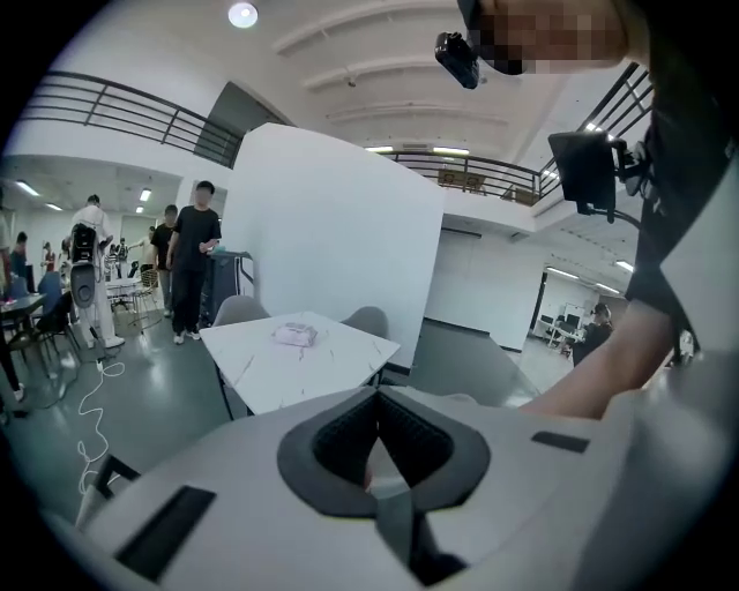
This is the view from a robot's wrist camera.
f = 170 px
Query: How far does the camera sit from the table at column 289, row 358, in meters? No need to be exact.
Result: 0.58 m.
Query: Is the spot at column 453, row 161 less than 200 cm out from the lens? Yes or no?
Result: No.
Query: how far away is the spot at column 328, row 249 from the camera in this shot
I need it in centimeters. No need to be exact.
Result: 190 cm.
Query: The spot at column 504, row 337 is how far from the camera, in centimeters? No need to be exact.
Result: 347 cm.
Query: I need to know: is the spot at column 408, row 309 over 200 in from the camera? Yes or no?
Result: No.
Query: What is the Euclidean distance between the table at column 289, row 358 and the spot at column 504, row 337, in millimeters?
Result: 4521 mm.
